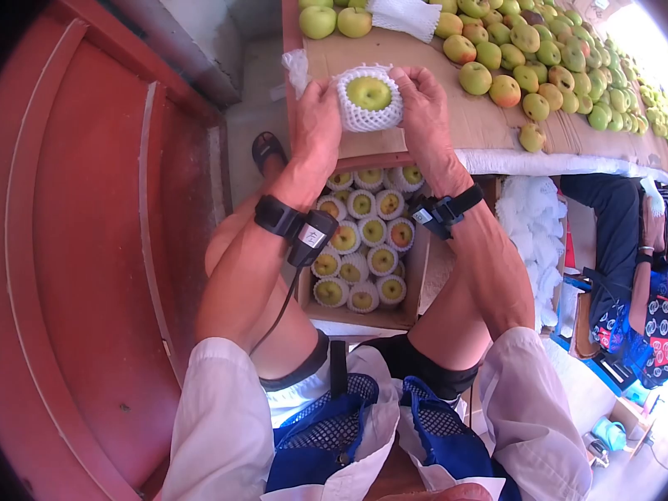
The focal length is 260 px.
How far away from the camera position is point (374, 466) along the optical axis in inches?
5.73

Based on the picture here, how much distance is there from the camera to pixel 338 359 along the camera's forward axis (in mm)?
464

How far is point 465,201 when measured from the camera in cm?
27.1

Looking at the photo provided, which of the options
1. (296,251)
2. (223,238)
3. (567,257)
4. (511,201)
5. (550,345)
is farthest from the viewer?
(550,345)

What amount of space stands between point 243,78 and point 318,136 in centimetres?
82.0

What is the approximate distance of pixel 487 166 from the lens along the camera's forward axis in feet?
1.129

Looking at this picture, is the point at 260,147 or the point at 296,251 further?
the point at 260,147

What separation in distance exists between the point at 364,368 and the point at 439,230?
28.9 centimetres

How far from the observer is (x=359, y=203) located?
618 millimetres

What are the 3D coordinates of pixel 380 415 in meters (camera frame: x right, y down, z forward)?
(0.051, 0.189, 0.246)

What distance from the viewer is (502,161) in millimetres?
340

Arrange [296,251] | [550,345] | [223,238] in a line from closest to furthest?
[296,251] → [223,238] → [550,345]

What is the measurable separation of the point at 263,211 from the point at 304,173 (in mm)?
61

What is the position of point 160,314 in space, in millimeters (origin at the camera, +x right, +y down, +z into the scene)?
(-340, 121, 405)

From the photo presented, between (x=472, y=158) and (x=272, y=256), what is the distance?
33.1cm

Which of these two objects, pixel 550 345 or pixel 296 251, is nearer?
pixel 296 251

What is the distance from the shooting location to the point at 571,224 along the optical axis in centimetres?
59.5

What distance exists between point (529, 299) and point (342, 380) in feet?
1.087

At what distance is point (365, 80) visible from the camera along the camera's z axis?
0.868 ft

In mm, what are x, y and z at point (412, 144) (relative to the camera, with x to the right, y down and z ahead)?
(92, -127, 278)

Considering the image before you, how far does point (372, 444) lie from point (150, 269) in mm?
475

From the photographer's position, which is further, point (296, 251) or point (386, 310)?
point (386, 310)

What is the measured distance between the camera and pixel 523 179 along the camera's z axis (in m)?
0.466
